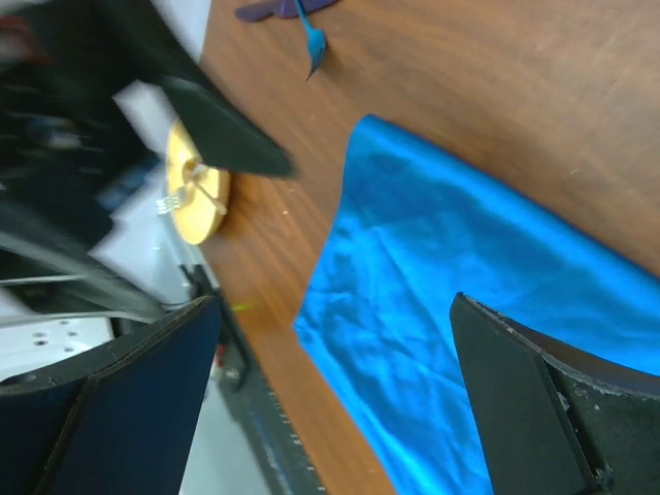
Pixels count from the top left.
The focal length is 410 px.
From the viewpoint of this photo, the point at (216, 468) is 0.65 meters away.
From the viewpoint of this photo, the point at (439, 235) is 0.28 meters away.
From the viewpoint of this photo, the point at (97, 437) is 0.07 meters away.
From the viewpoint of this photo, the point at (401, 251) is 0.31 meters away.
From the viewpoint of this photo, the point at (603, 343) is 0.20 meters away.
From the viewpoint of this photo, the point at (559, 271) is 0.22 meters away.
